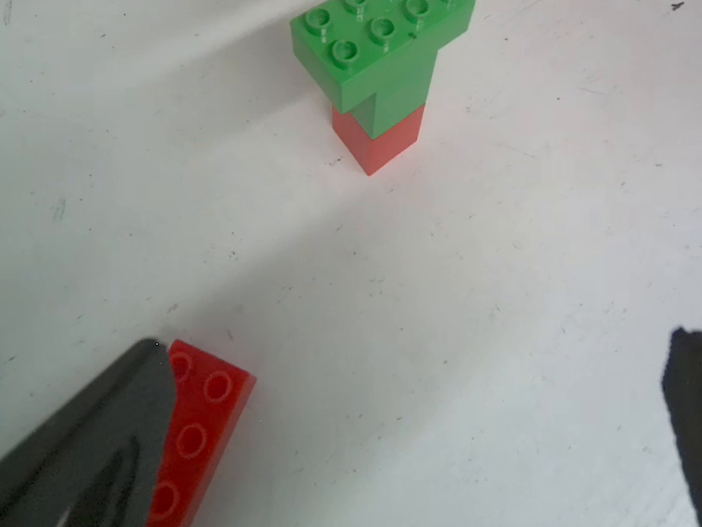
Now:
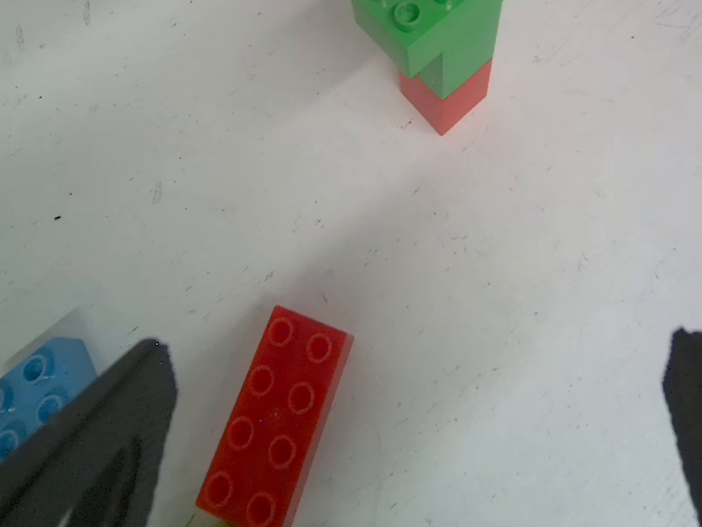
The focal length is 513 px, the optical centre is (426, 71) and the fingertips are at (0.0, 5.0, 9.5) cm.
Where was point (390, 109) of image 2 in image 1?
[319, 144]
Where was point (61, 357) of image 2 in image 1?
out of view
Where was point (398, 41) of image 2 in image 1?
[333, 76]
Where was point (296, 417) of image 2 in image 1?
[184, 462]
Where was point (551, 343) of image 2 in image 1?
[458, 393]
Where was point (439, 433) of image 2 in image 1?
[335, 485]
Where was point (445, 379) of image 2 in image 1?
[347, 428]
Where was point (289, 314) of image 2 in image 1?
[189, 349]
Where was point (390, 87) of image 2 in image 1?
[322, 123]
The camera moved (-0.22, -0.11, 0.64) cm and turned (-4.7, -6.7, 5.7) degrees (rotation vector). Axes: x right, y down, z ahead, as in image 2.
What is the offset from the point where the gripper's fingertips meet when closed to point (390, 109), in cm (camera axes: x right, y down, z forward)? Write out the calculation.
Same point in image 1: (319, 144)
Lens distortion: small
With the camera's turn undone = (319, 144) rotated by (4.7, 6.7, -5.7) degrees = (386, 108)
Disparity in x = 386 - 390 = -4 px, too small to triangulate
Depth by eye: about 26.2 cm
Right of the camera: about -1.9 cm
Down from the camera: about 1.8 cm
From the fingertips = (right, down, depth) - fingertips = (-1.9, 1.8, 26.2) - (0.0, 5.0, 9.5) = (-1.9, -3.2, 16.7) cm
Would the fingertips close on that exact spot? no
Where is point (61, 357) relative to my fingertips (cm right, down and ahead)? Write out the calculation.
Same point in image 1: out of view, so can't triangulate
Depth by eye: about 19.8 cm
Right of the camera: about -14.1 cm
Down from the camera: about 10.4 cm
From the fingertips = (right, down, depth) - fingertips = (-14.1, 10.4, 19.8) - (0.0, 5.0, 9.5) = (-14.1, 5.4, 10.3) cm
Would the fingertips close on that exact spot? no
